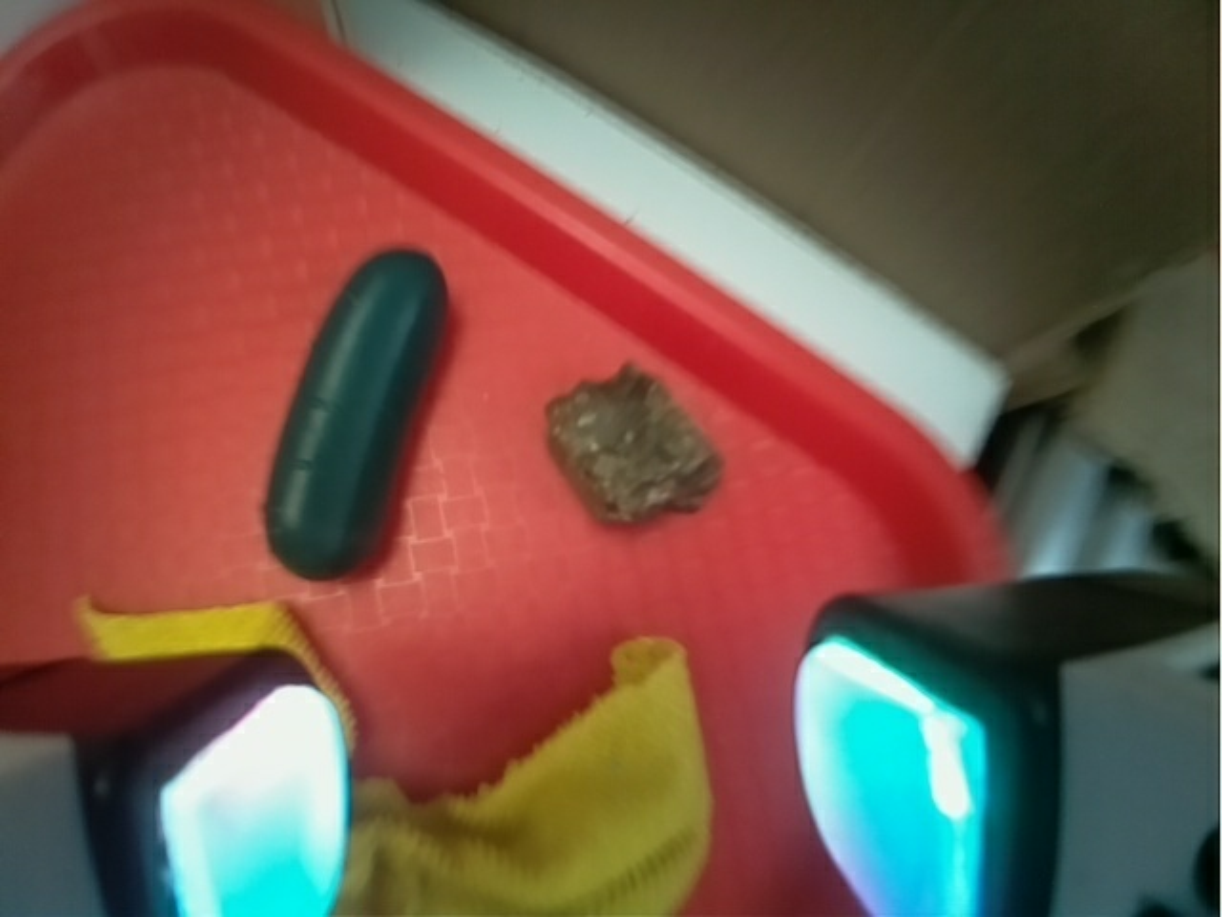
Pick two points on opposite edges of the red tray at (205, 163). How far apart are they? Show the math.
True size ≈ 12.4 cm
Edge pixels: (360, 714), (550, 181)
Apparent size = √((550 - 360)² + (714 - 181)²) = 566 px
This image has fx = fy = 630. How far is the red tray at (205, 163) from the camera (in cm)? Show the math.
Distance from the camera = focal length · true size / apparent size = 630 · 12.4 / 566 = 13.8 cm
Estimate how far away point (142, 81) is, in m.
0.153
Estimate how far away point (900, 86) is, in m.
0.130
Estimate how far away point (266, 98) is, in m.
0.156
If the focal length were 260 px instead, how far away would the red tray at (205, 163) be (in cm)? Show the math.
Distance from the camera = focal length · true size / apparent size = 260 · 12.4 / 566 = 5.7 cm
